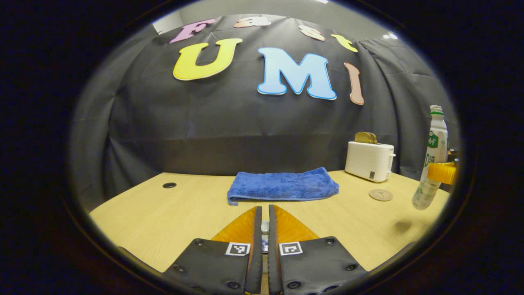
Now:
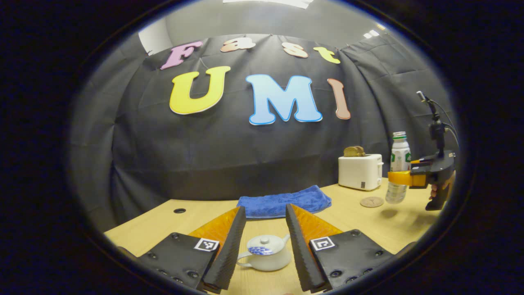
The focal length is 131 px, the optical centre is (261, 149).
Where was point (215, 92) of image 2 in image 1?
[223, 60]
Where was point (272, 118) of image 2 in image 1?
[283, 89]
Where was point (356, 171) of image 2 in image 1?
[366, 158]
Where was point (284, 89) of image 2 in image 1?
[298, 63]
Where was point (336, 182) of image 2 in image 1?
[343, 168]
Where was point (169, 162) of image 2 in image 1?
[165, 131]
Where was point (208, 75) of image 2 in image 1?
[218, 45]
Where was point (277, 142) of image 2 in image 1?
[286, 116]
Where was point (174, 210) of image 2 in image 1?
[164, 185]
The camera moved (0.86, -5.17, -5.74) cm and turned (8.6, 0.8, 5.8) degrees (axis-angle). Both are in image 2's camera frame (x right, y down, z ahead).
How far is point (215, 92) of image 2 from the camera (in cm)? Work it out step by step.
Match in image 1: (223, 60)
Lens distortion: too large to triangulate
Depth ≈ 57.4 cm
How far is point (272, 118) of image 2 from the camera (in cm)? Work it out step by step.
Match in image 1: (283, 89)
Lens distortion: too large to triangulate
Depth ≈ 59.5 cm
